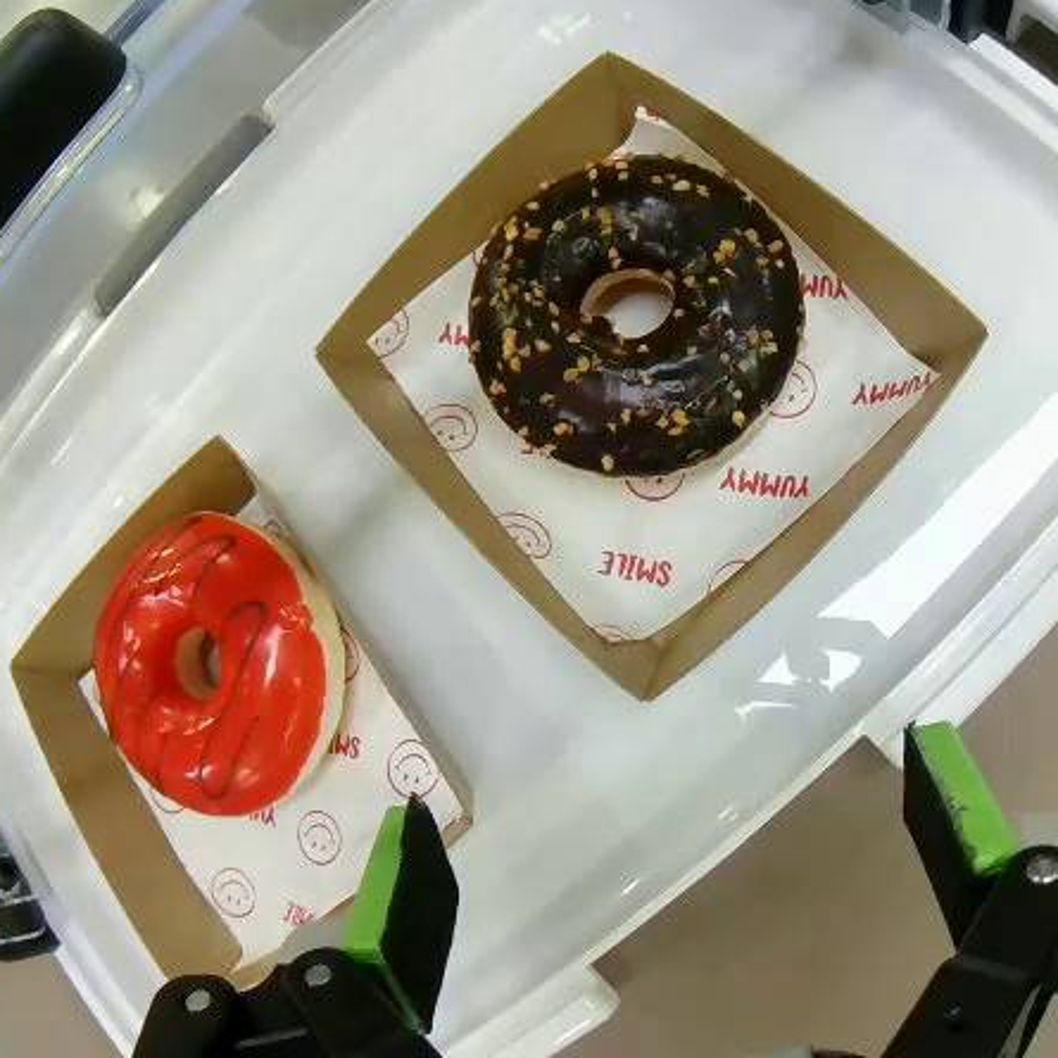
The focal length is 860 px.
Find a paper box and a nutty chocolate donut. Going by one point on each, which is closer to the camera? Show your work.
Paper box: pixel (586, 120), depth ≈ 24.1 cm
Nutty chocolate donut: pixel (607, 402), depth ≈ 21.7 cm
Depths: 21.7 < 24.1
Closer to the camera: nutty chocolate donut
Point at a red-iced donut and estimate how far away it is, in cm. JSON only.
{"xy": [219, 593], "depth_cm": 23.8}
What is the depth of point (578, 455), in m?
0.22
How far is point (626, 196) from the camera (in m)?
0.22
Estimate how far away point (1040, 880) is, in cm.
8.2
